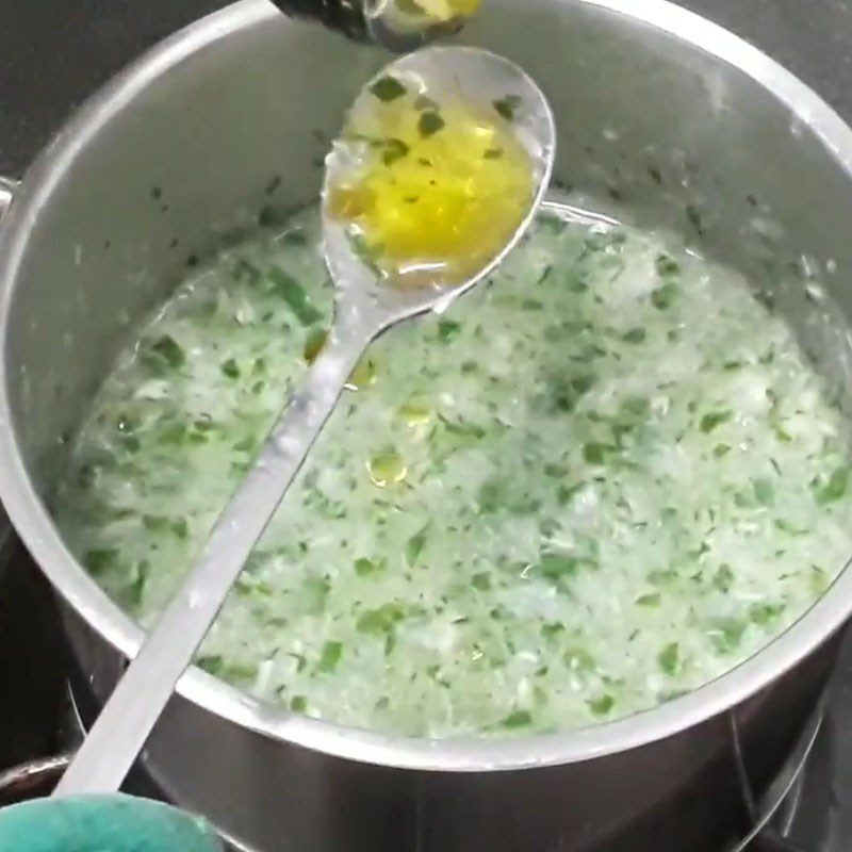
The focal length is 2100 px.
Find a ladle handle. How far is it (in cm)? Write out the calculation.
Location: (211, 576)
Edge pixels: (77, 793), (358, 327)
Apparent size = √((358 - 77)² + (793 - 327)²) = 544 px
Actual size ≈ 9.9 cm
Distance from the camera = focal length × actual size / apparent size = 2100 × 9.9 / 544 = 38.2 cm
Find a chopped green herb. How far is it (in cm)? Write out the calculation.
Location: (294, 296)
Edge pixels: (271, 268), (315, 322)
Apparent size = √((315 - 271)² + (322 - 268)²) = 70 px
Actual size ≈ 1.7 cm
Distance from the camera = focal length × actual size / apparent size = 2100 × 1.7 / 70 = 51.0 cm
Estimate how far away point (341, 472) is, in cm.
48.9
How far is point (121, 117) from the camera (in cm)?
46.3
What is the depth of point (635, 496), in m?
0.486
